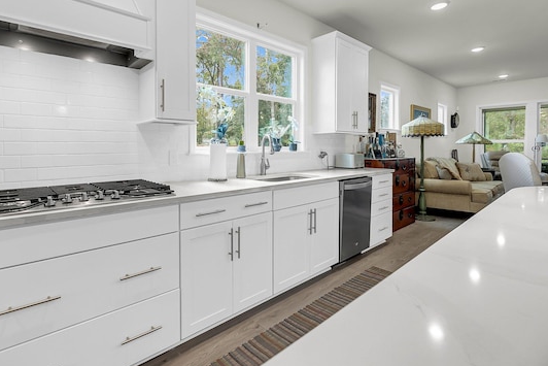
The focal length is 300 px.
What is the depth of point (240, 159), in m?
2.756
